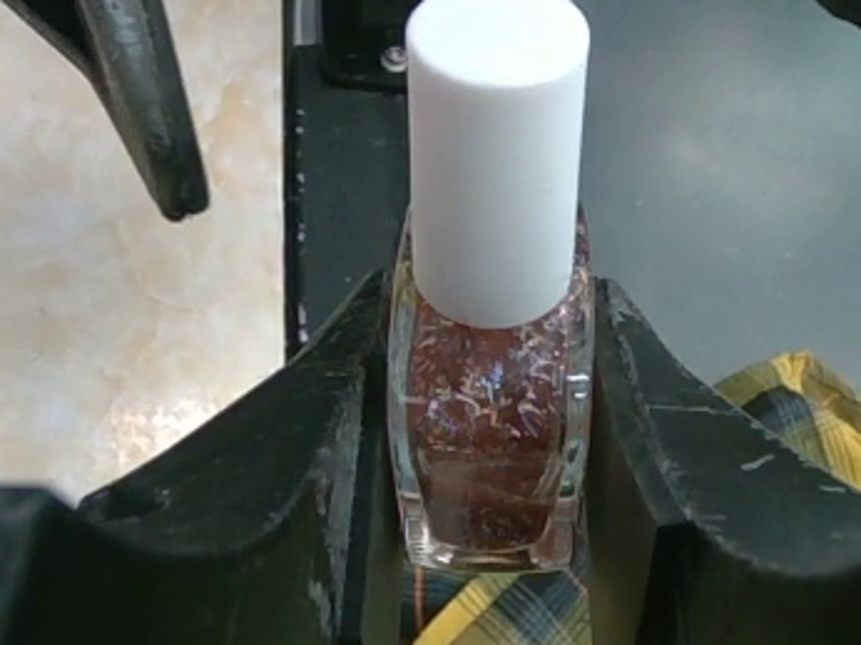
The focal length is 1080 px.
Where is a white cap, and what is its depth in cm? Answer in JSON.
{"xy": [498, 36], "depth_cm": 9.0}
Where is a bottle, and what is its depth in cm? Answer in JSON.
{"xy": [491, 272], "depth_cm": 10.3}
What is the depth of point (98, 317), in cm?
41.5
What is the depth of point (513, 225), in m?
0.10
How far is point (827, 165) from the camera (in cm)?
61.0
